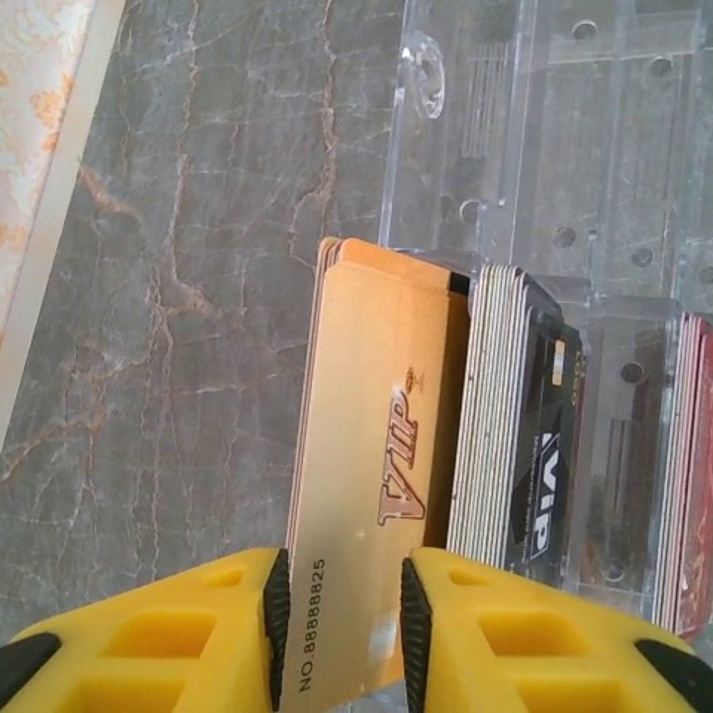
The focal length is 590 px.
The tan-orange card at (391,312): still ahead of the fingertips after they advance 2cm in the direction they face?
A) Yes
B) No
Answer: A) Yes
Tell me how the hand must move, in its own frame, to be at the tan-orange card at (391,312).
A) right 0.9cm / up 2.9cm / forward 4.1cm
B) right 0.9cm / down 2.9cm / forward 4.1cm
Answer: A) right 0.9cm / up 2.9cm / forward 4.1cm
